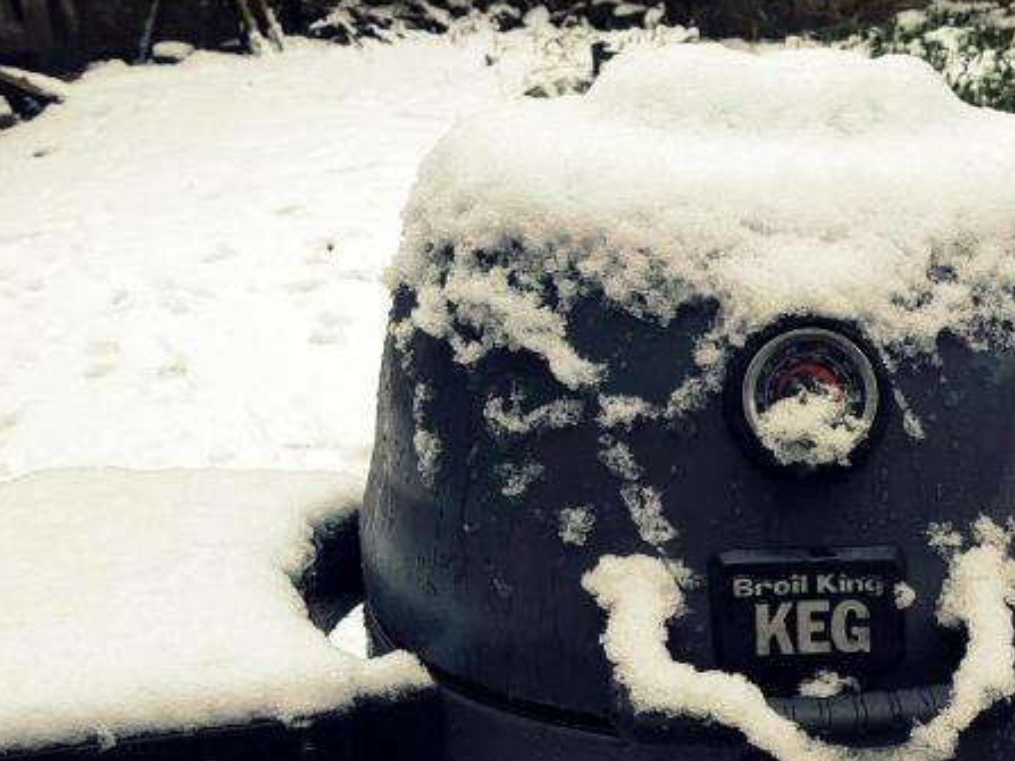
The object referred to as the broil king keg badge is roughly 108 millimetres long.
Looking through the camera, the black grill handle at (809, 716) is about 1047 millimetres away.
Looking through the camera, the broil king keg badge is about 1067 millimetres away.
